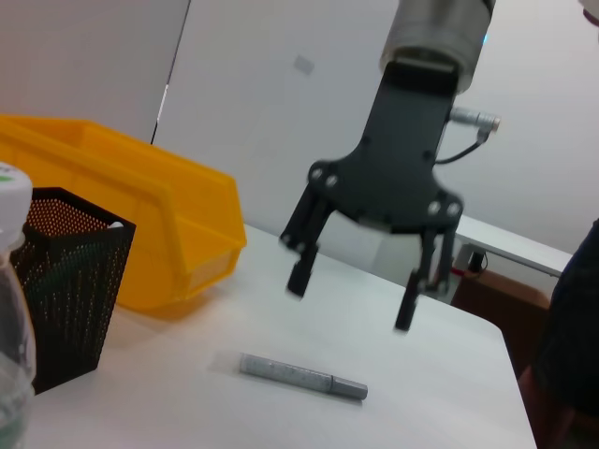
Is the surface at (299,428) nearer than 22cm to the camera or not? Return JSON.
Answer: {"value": false}
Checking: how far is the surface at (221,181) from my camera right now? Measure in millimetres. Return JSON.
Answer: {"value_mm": 576}
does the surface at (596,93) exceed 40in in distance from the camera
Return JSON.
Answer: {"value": true}
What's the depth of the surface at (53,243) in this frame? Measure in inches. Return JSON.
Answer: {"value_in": 12.4}
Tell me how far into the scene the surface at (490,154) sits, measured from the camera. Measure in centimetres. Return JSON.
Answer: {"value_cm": 255.4}
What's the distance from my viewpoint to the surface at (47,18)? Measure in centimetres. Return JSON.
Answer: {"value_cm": 57.6}
